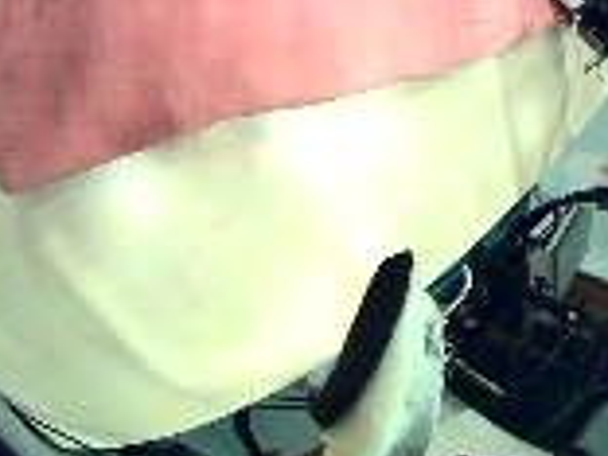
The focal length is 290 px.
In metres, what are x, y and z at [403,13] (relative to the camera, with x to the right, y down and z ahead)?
(0.066, -0.152, 0.165)

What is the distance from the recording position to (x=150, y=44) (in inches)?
5.00

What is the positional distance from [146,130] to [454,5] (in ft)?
0.81

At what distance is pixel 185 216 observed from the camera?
20.5cm

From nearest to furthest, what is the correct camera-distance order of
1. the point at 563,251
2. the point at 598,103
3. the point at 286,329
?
the point at 286,329 → the point at 598,103 → the point at 563,251

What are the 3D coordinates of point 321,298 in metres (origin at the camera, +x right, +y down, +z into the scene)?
(0.013, 0.062, 0.278)

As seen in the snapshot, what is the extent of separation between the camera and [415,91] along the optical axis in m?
0.22

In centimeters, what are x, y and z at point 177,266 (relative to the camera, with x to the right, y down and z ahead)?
(-8.9, 3.2, 21.9)

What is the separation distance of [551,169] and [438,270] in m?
0.29

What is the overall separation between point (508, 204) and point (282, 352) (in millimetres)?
327

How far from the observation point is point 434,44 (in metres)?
0.19

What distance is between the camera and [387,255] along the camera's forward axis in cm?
29.4

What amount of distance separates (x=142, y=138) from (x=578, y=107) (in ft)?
2.08

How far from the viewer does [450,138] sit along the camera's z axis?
0.841ft

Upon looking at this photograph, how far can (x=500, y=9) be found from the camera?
0.616 feet

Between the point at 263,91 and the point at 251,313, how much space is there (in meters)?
0.18

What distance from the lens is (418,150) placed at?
248 millimetres

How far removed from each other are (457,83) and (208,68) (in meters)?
0.23

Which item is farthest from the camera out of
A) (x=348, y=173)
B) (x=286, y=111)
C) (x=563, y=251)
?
(x=563, y=251)

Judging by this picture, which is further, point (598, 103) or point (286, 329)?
point (598, 103)

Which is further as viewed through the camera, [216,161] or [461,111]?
[461,111]

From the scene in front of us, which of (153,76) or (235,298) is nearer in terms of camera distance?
(153,76)

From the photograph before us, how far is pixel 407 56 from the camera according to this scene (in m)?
0.18
